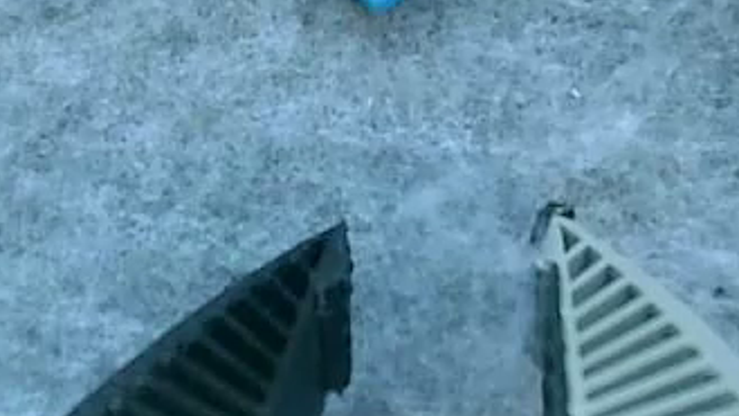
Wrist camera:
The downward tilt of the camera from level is 88 deg.
